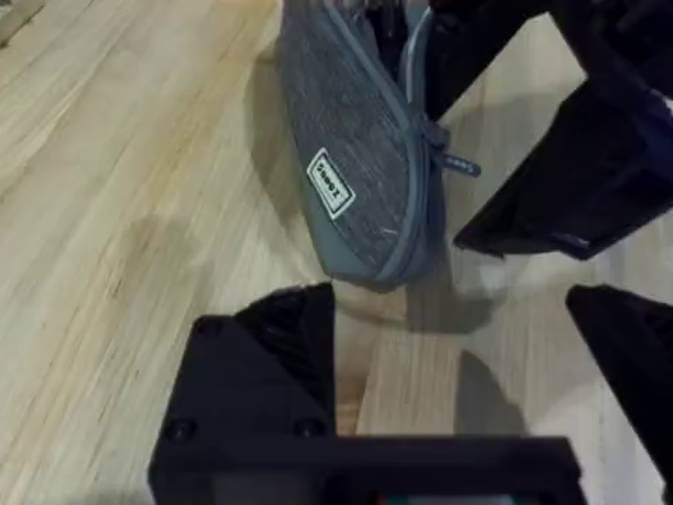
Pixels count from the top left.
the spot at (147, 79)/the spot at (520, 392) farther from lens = spot at (147, 79)
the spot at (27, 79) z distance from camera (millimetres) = 337
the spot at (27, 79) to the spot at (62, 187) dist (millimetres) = 91
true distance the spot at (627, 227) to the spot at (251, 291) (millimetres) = 191
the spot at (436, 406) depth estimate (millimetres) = 281
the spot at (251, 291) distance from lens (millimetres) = 294
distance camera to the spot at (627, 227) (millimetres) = 212
